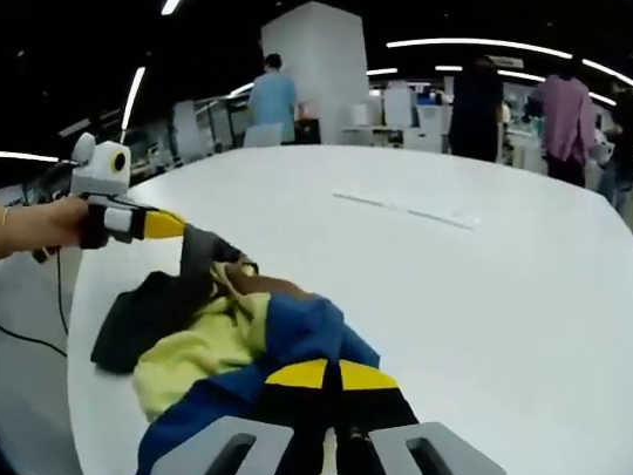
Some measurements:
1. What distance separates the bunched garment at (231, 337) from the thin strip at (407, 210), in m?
My estimate is 0.348 metres.
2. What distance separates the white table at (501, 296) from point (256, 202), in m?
My estimate is 0.501 metres.
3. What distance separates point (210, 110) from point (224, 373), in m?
My estimate is 5.847 metres.
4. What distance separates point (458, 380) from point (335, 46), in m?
My estimate is 3.442 metres.
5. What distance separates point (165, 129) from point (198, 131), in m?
My estimate is 0.763 metres.
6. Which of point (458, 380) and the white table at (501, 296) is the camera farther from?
The white table at (501, 296) is the more distant one.
